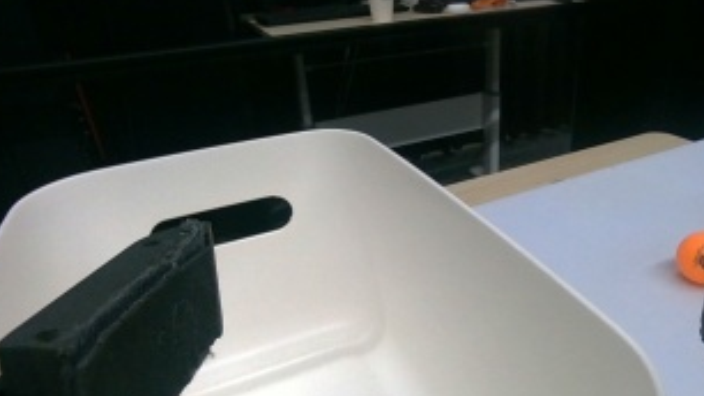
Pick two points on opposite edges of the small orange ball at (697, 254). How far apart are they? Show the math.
True size ≈ 3.9 cm
Edge pixels: (697, 233), (697, 284)
Apparent size = 284 - 233 = 51 px
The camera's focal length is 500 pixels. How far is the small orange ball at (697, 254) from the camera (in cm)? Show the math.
Depth = focal length × true size / apparent size = 500 × 3.9 / 51 = 38.2 cm
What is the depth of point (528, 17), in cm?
130.5
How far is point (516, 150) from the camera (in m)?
2.433
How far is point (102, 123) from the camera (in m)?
1.514
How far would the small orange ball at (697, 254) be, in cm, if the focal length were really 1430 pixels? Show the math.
Depth = focal length × true size / apparent size = 1430 × 3.9 / 51 = 109.4 cm
